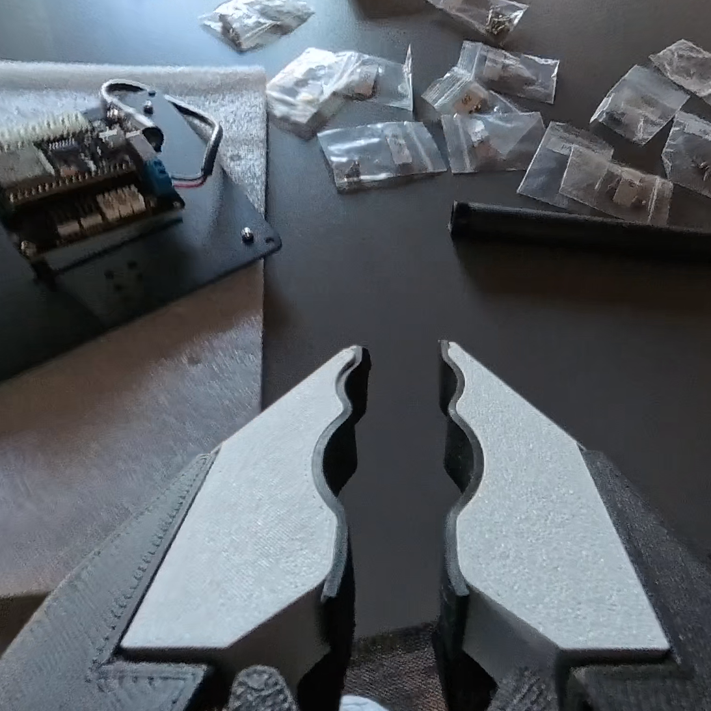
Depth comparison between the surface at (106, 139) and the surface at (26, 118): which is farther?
The surface at (26, 118).
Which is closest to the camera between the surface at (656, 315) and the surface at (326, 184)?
The surface at (656, 315).
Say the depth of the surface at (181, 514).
~8.4 centimeters.
